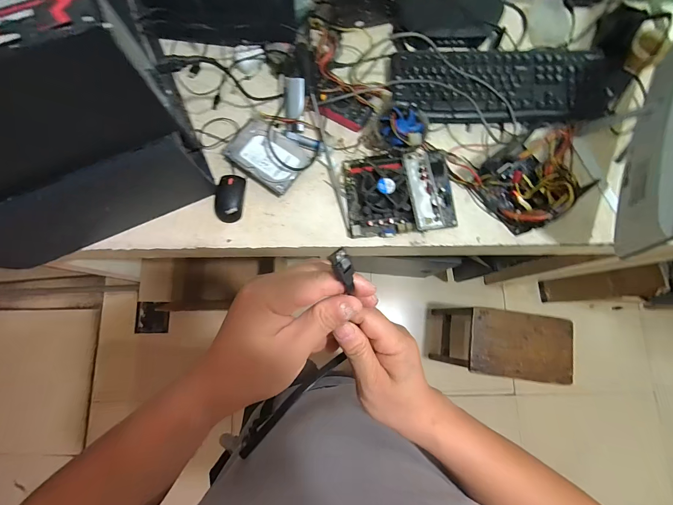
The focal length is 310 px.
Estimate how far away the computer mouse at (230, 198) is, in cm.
64.0
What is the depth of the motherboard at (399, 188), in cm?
62.5
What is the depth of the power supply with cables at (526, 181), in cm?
61.6
